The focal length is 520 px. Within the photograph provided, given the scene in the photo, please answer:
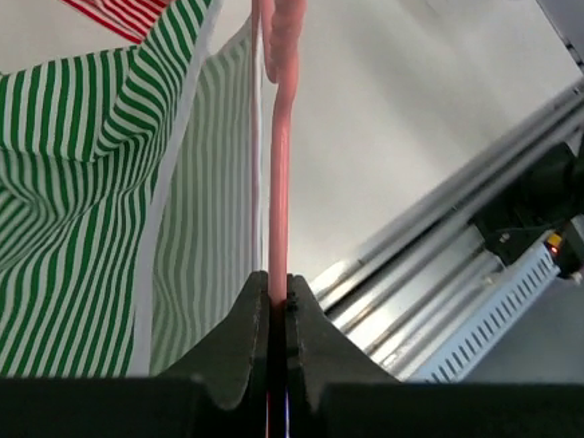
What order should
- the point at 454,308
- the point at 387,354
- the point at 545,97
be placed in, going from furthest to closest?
1. the point at 545,97
2. the point at 454,308
3. the point at 387,354

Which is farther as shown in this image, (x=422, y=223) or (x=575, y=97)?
(x=575, y=97)

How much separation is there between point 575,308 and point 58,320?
21.98 inches

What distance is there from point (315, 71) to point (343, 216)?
0.153 meters

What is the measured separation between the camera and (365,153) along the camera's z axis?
538mm

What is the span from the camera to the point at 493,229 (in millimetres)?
575

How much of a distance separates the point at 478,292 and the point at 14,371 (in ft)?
1.443

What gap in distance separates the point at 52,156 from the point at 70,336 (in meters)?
0.132

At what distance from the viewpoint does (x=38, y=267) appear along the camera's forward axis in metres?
0.378

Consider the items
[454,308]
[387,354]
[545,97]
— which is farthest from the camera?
[545,97]

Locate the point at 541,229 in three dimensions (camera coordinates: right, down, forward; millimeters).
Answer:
(284, 12, 592)

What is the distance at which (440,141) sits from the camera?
1.924 ft

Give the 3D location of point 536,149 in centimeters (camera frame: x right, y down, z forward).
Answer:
(30.6, -8.8, 65.1)

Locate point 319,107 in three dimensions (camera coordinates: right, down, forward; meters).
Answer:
(0.028, -0.113, 0.526)

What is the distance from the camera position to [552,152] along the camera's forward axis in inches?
25.41

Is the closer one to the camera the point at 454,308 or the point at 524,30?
the point at 454,308

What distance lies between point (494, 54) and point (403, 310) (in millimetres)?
365

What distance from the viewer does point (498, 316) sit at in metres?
0.561

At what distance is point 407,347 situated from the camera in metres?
0.506

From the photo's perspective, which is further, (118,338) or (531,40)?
(531,40)

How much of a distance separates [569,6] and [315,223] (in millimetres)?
587

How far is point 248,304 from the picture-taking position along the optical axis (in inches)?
4.30

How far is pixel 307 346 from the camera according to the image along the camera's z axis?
0.088 meters
